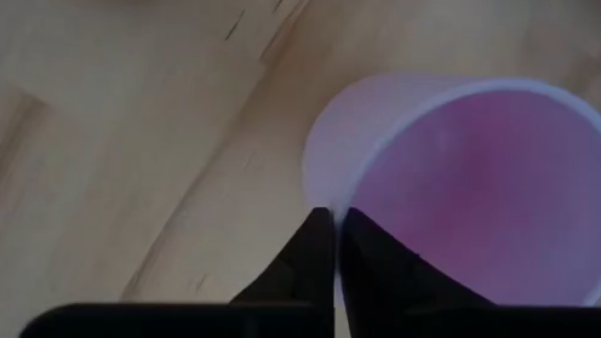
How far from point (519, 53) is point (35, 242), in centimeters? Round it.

25 centimeters.

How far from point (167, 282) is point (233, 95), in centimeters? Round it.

10 centimeters.

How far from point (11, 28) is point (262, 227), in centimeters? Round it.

14 centimeters.

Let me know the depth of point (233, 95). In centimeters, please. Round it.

18 centimeters.

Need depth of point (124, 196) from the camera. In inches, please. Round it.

7 inches.

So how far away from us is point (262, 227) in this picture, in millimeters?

202 millimeters.

